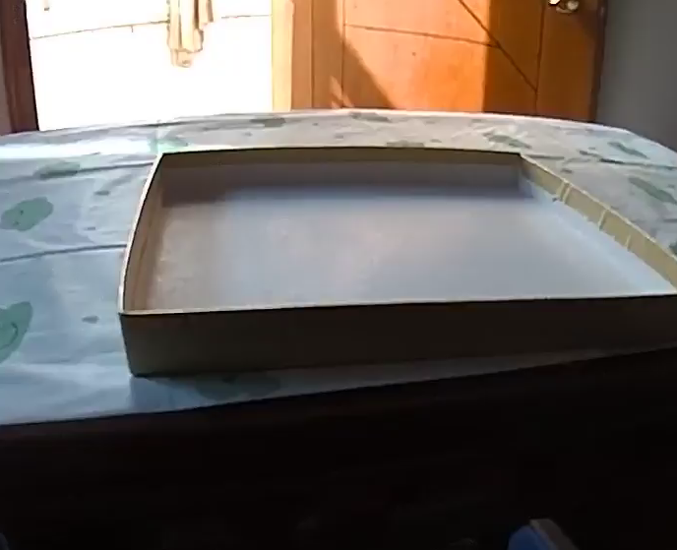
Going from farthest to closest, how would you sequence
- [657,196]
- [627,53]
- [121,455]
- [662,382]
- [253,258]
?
[627,53], [657,196], [253,258], [662,382], [121,455]

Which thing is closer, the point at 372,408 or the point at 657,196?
the point at 372,408

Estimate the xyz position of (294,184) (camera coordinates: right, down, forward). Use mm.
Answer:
(-34, -73, 477)

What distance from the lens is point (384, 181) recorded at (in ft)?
1.627

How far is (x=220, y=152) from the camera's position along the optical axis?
0.462 metres

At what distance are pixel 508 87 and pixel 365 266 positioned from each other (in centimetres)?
86.7

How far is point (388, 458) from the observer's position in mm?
240

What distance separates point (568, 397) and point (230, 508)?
156mm

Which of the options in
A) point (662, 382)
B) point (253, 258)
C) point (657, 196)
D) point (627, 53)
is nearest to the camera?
point (662, 382)

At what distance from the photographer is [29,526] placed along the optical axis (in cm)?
20.2

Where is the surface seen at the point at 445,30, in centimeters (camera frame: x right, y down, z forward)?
(22.5, -49.5, 113.7)

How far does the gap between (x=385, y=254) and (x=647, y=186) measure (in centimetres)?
41.0

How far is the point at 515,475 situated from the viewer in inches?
10.26

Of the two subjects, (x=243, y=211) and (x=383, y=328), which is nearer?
(x=383, y=328)

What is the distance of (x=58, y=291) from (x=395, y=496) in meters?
0.202

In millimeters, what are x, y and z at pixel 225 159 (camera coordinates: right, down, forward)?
(-87, -92, 464)

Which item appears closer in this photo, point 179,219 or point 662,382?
point 662,382

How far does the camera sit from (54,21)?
7.715ft

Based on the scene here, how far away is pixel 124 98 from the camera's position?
2673mm

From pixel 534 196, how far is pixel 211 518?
39.3 cm

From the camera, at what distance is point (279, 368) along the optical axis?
9.56 inches

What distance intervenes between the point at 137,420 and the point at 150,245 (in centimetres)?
15.6

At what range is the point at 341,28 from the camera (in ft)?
4.399
